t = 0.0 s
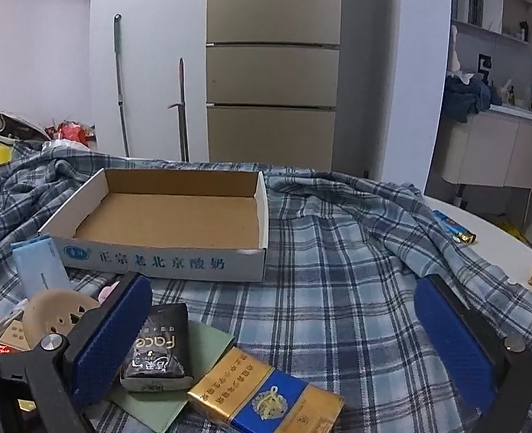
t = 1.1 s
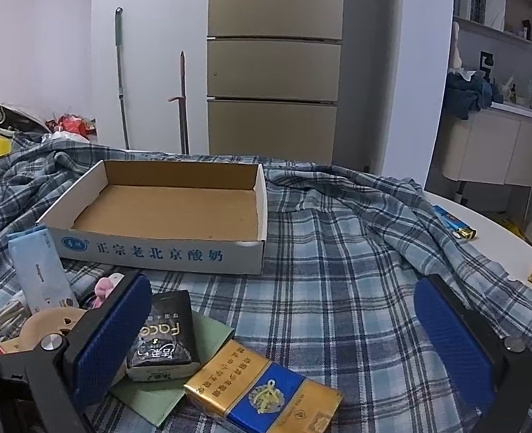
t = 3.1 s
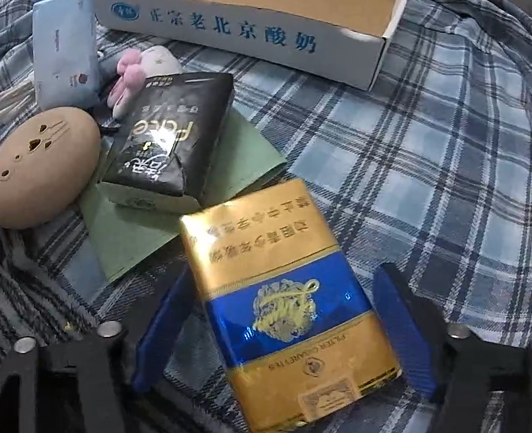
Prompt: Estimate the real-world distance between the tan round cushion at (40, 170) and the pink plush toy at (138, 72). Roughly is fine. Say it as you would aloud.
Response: Three inches

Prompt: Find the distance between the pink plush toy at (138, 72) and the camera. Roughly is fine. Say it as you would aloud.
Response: Six inches

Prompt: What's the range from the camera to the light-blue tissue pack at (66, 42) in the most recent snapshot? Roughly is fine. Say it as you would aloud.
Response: Six inches

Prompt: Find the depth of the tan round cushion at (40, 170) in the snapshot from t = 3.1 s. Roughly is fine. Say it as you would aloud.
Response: Five inches

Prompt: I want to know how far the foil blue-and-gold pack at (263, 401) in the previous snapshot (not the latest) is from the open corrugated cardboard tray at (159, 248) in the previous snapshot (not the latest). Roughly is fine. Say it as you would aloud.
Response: Six inches

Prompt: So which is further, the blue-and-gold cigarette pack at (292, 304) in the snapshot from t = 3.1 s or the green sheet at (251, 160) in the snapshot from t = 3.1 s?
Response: The green sheet

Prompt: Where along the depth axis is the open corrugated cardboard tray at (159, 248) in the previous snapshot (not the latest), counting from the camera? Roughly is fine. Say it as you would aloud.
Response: Eleven inches

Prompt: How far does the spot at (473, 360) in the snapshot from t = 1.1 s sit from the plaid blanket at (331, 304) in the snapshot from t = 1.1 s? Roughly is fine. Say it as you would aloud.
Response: Eight inches

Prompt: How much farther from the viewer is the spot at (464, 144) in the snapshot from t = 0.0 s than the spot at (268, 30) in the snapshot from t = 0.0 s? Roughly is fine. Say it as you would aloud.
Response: Seven inches

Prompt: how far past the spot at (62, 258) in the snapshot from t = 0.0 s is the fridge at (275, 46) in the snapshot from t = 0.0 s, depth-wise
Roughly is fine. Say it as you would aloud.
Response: Thirty-one inches

